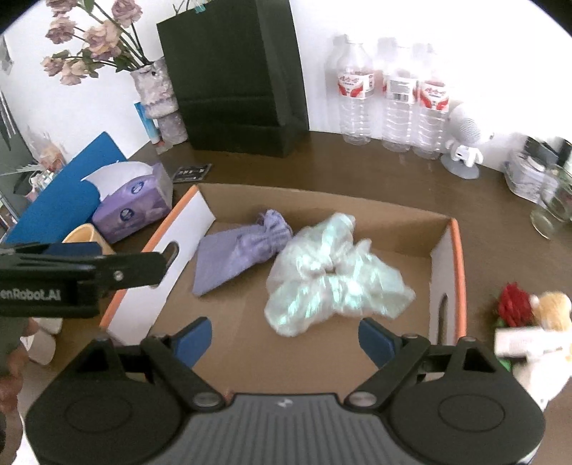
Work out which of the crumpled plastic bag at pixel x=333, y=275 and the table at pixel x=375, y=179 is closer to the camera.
crumpled plastic bag
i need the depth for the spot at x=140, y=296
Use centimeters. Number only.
27.1
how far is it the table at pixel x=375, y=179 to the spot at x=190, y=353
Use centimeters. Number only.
39.9
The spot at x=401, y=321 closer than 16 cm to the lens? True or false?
False
